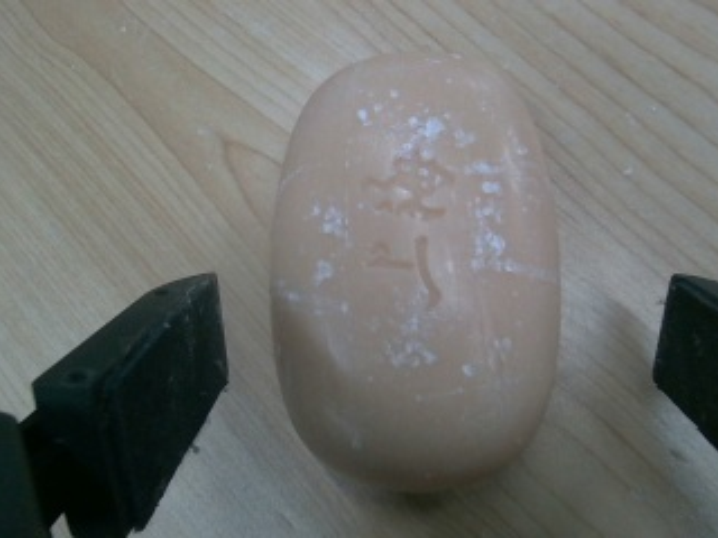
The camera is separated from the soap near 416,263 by 3.4 inches.
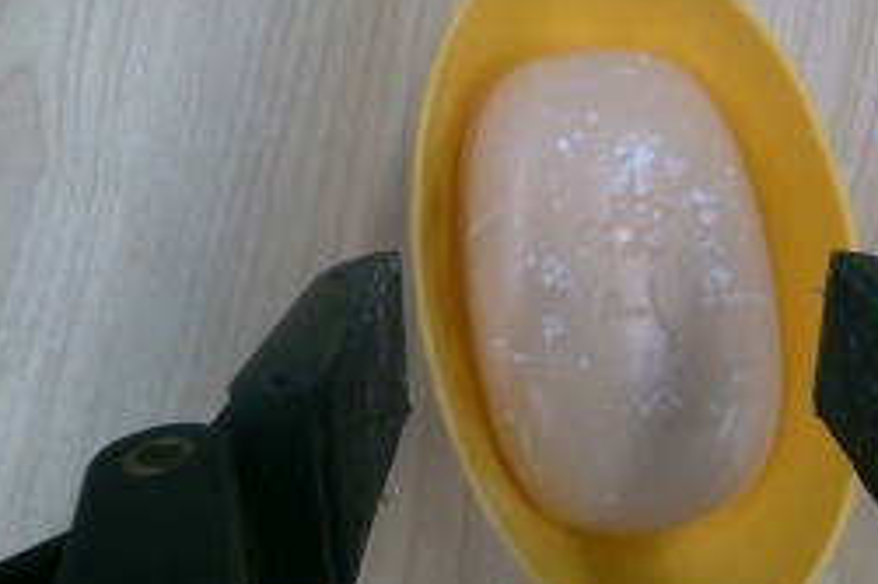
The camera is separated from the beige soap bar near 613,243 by 4.8 inches.
